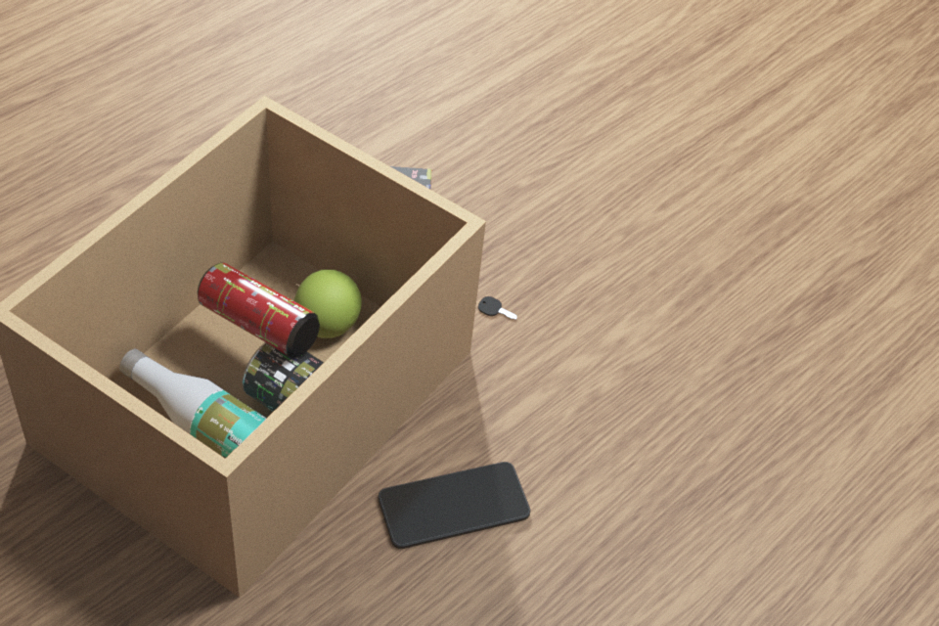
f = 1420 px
From one end to the other, the can at x=258, y=309 is roughly 0.14 metres.
The camera is separated from the phone by 1.50 metres.
The longest visible dimension of the phone is 0.15 metres.
For the can at x=258, y=309, the width is 0.05 metres.
